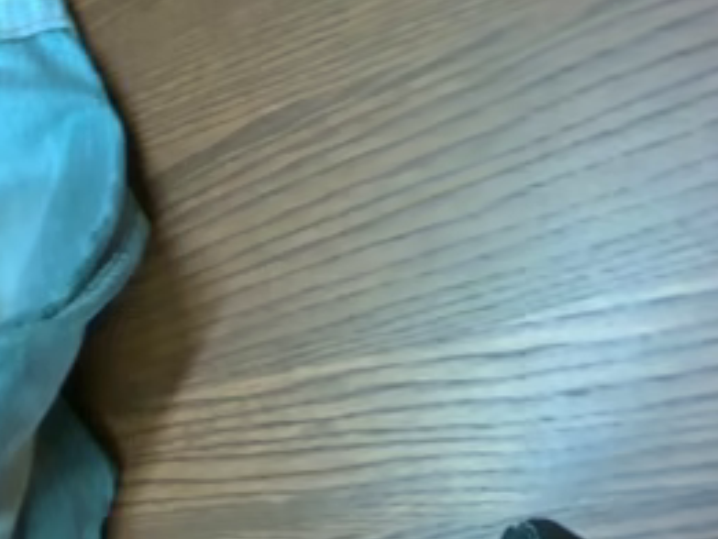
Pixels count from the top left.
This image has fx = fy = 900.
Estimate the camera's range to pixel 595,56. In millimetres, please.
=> 378 millimetres
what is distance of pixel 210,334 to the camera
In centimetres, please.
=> 41.8 centimetres
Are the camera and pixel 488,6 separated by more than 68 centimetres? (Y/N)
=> N
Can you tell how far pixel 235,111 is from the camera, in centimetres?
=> 42.8 centimetres
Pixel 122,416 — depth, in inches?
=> 16.9 inches
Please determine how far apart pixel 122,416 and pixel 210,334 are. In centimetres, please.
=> 6.3 centimetres
